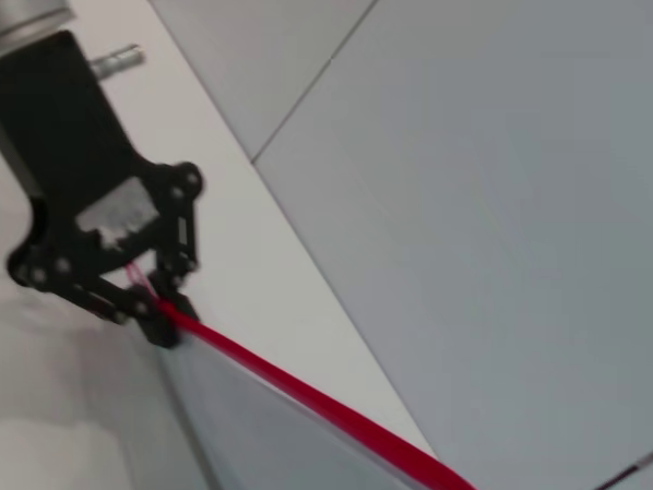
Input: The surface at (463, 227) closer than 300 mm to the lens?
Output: no
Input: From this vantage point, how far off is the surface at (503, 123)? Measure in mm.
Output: Roughly 467 mm.
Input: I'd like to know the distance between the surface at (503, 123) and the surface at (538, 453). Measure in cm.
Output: I'd say 23.1 cm.
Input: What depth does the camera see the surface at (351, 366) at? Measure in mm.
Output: Roughly 508 mm.
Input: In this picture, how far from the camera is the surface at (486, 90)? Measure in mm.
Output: It's roughly 473 mm from the lens.
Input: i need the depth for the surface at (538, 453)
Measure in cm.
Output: Its depth is about 45.7 cm.
